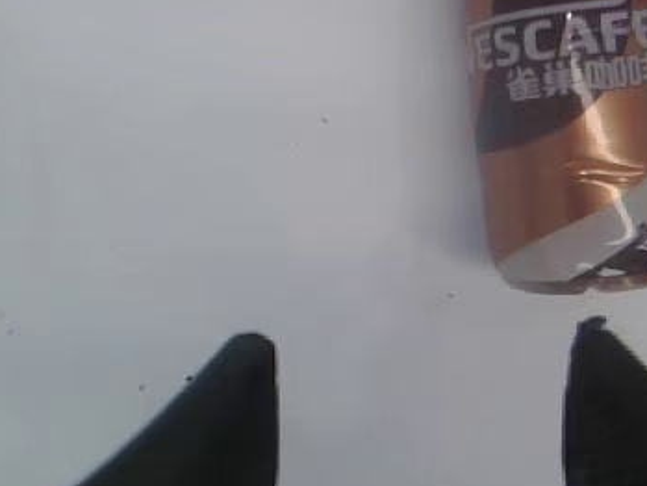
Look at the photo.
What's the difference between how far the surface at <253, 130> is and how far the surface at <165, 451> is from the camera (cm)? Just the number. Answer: 16.7
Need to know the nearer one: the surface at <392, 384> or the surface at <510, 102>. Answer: surface at <510, 102>
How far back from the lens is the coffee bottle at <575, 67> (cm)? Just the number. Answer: 20.6
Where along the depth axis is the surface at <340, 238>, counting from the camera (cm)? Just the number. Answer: 26.4
